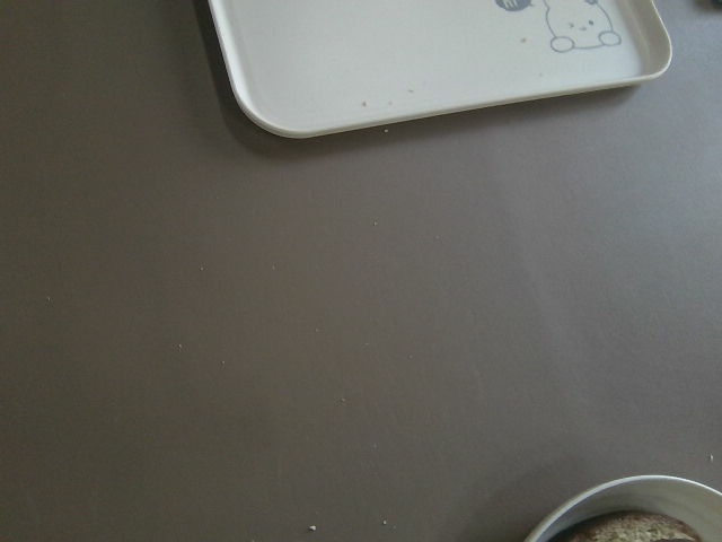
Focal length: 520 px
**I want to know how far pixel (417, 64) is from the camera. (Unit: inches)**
About 12.9in

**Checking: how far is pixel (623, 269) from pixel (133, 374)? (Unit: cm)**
About 28.5cm

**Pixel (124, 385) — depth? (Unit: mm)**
About 245mm

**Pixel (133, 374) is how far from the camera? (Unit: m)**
About 0.247m

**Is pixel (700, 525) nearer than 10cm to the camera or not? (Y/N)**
N

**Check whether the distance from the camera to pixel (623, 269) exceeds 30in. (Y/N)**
N

